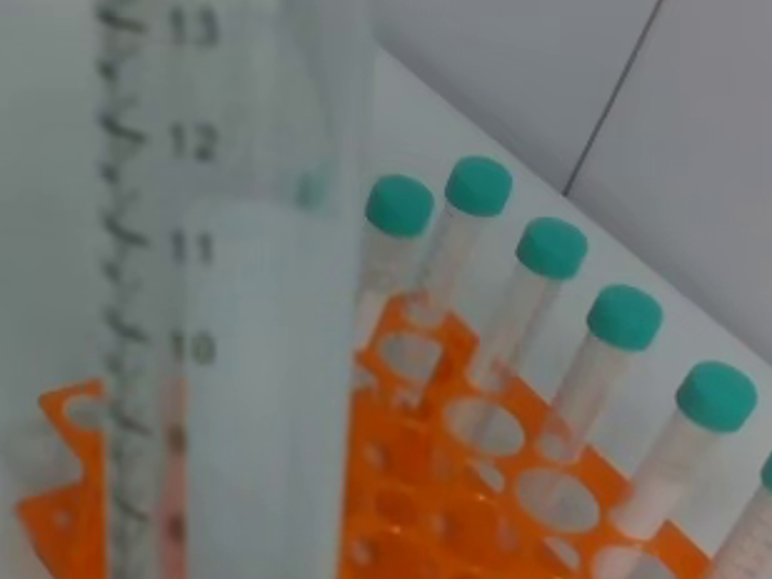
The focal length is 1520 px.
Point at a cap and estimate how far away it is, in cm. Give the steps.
Pixel: (718, 395)
Endpoints: (685, 378), (747, 415)
Size in pixels = sqrt((747 - 685)**2 + (415 - 378)**2) = 72 px
Physical size ~ 2.0 cm
Distance = focal length * physical size / size in pixels = 1520 * 2.0 / 72 = 42.2 cm
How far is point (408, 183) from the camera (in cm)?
52.2
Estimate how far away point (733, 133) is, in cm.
65.5
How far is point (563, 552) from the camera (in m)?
0.50
